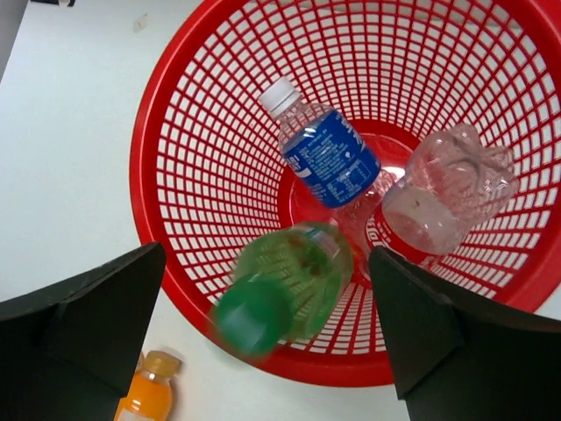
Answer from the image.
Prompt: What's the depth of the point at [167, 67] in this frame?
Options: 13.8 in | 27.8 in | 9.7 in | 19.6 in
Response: 9.7 in

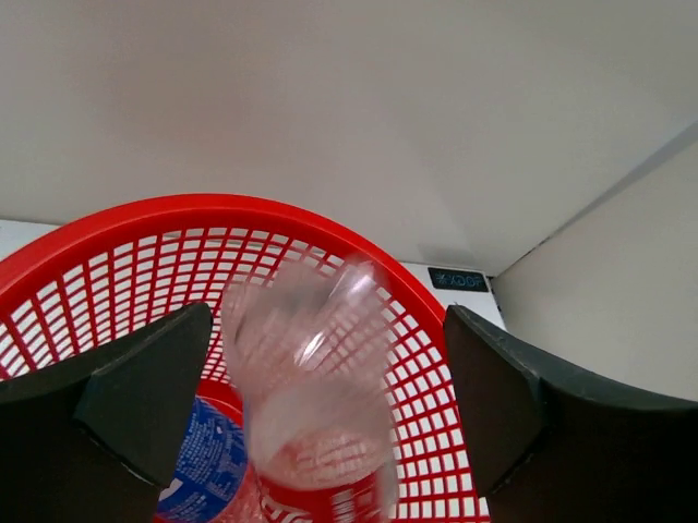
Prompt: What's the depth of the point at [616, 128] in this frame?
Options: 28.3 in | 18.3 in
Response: 18.3 in

